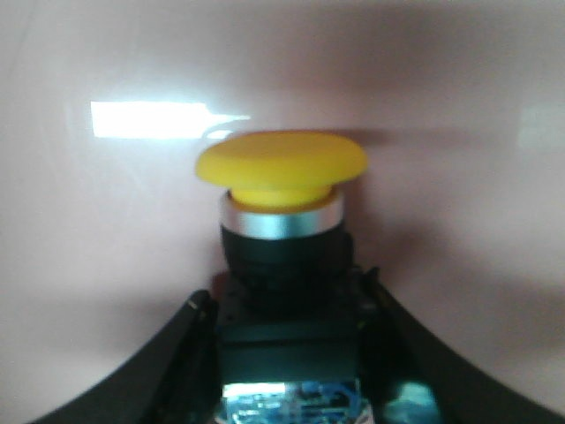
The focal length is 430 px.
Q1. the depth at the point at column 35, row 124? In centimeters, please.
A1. 11.8 cm

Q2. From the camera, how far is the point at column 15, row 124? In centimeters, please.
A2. 11.8 cm

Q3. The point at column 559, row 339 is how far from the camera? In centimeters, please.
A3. 13.4 cm

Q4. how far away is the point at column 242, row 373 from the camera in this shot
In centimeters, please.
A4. 9.6 cm

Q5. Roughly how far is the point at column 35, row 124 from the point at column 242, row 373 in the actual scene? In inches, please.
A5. 3.4 in

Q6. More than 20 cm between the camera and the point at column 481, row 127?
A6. no

